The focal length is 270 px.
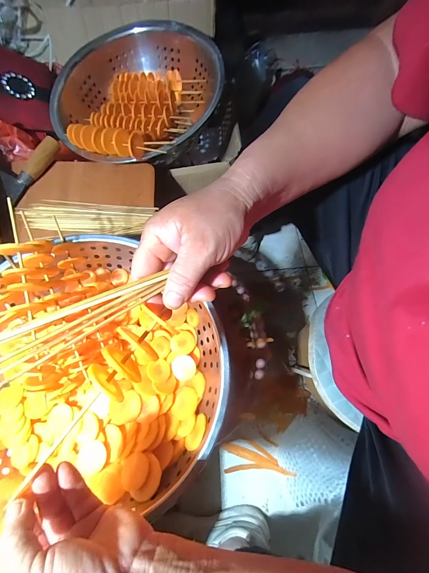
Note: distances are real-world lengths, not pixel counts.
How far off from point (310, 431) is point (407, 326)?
0.472 meters

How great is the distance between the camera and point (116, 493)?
0.971 feet

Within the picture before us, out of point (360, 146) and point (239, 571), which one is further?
point (360, 146)

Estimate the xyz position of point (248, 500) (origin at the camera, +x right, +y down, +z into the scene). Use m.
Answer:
(0.068, 0.452, 0.587)

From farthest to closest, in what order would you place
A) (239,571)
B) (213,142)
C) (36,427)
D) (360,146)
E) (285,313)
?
1. (213,142)
2. (285,313)
3. (36,427)
4. (360,146)
5. (239,571)

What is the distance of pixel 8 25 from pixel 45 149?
350 mm

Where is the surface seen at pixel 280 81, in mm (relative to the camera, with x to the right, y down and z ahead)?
(219, -707, 955)

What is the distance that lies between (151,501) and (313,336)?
34.5 centimetres

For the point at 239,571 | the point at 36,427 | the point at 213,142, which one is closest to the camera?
the point at 239,571

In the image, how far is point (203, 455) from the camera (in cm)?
28.9

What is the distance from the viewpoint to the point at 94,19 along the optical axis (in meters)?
0.570

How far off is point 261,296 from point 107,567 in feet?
2.038

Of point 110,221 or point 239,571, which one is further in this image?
point 110,221

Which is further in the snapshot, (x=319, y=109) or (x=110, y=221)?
(x=110, y=221)

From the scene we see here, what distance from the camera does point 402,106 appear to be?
253mm

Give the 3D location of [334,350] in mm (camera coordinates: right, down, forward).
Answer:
(159, 86, 386)

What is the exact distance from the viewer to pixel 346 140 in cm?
25.2

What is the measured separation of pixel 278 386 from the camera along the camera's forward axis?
0.651 metres

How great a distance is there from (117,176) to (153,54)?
0.365 meters

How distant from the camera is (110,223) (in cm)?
46.0

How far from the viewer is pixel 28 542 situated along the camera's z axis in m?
0.159

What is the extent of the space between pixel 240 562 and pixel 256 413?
472mm

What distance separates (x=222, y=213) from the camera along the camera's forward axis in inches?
8.00
